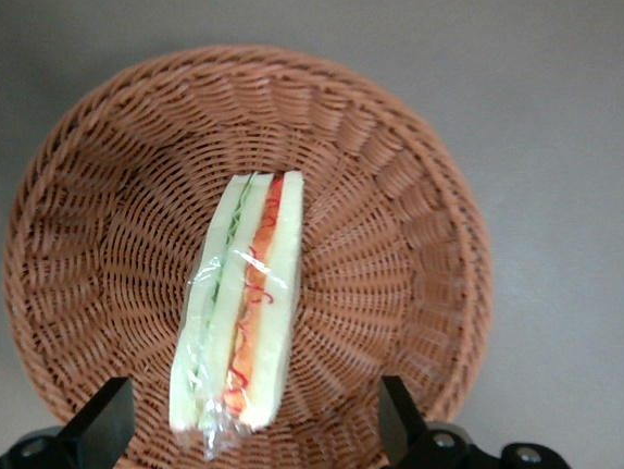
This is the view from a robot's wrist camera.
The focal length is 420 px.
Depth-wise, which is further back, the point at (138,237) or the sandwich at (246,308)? point at (138,237)
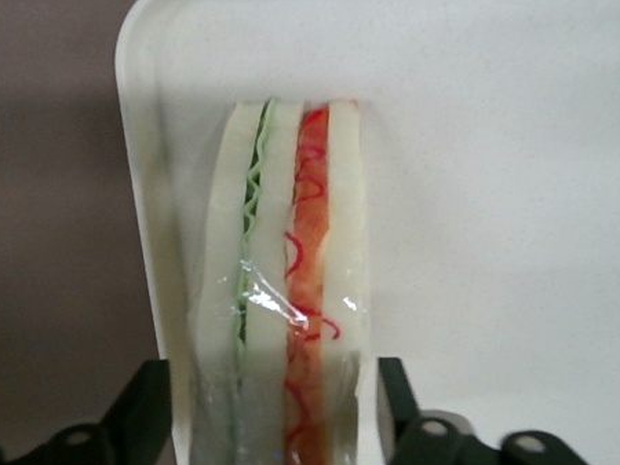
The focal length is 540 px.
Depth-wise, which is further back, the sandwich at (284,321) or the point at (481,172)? point at (481,172)
